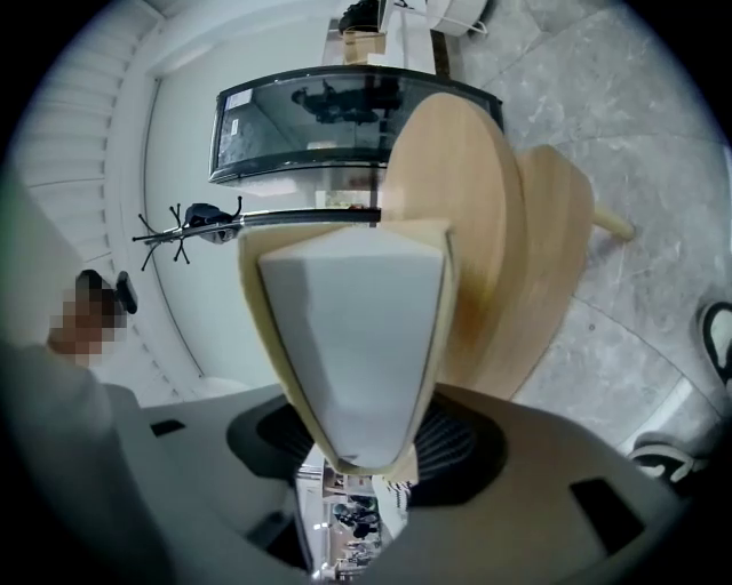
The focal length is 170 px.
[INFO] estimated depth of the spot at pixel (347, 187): 0.726 meters
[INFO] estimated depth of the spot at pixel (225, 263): 1.103 meters
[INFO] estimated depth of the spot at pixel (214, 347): 1.429 meters
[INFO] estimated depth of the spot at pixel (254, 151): 0.397 meters
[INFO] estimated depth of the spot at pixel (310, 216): 0.588 meters
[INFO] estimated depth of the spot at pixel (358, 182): 0.642 meters
